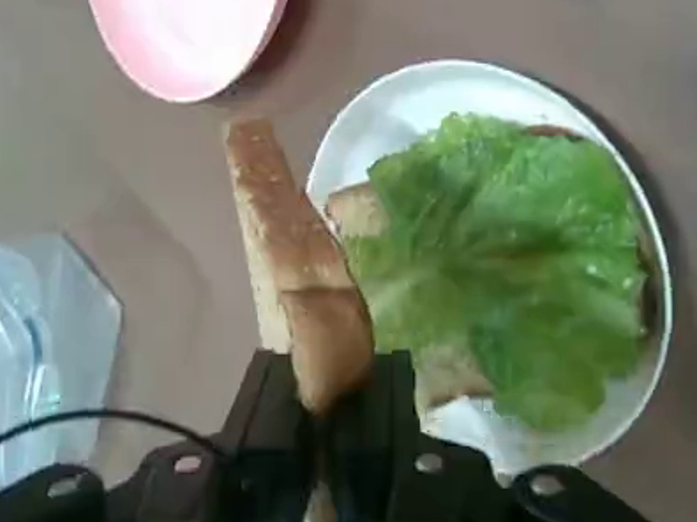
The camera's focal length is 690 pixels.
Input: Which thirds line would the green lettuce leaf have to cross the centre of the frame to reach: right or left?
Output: Left.
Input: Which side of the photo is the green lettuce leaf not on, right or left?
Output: Left.
